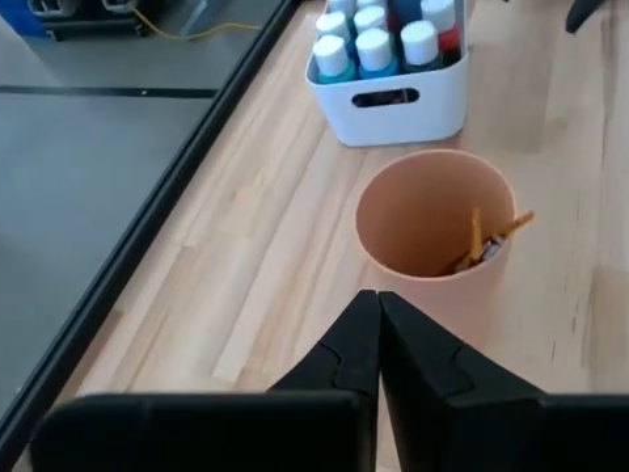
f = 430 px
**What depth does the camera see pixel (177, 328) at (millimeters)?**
367 mm.

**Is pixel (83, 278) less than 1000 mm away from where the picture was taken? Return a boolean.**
False

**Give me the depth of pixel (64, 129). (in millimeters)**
2331 mm.

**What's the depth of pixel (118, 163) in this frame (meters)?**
2.014 m.

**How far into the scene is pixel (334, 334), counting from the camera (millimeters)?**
79 mm.

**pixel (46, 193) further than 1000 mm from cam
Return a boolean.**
True

